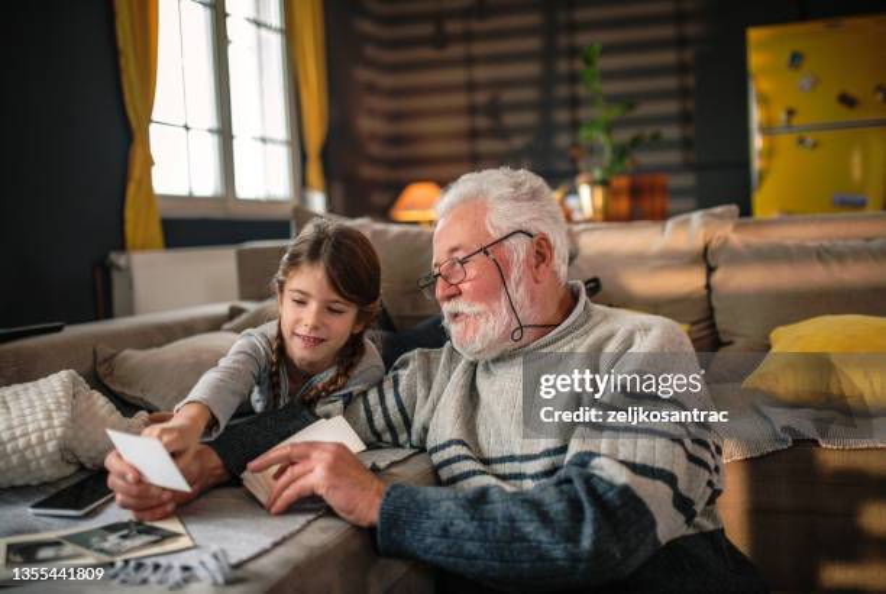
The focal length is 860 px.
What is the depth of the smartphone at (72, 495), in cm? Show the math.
Opposite edges: (31, 513), (106, 474)
Real size parallel to the image plane ~ 13.2 cm
Size in the image = sqrt((106 - 31)**2 + (513 - 474)**2) = 85 px
Depth = focal length * real size / size in the image = 860 * 13.2 / 85 = 133.6 cm
